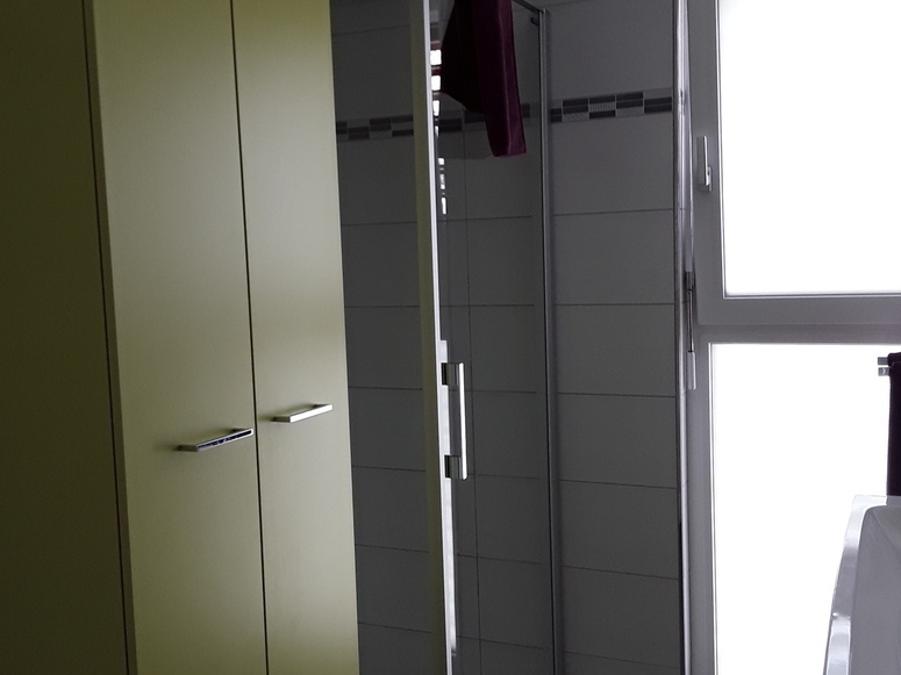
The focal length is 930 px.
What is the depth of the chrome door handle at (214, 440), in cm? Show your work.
Opposite edges: (175, 451), (254, 429)
Real size ≈ 12.8 cm
Size in the image = sqrt((254 - 175)^2 + (451 - 429)^2) = 82 px
Distance = focal length * real size / size in the image = 930 * 12.8 / 82 = 145.2 cm
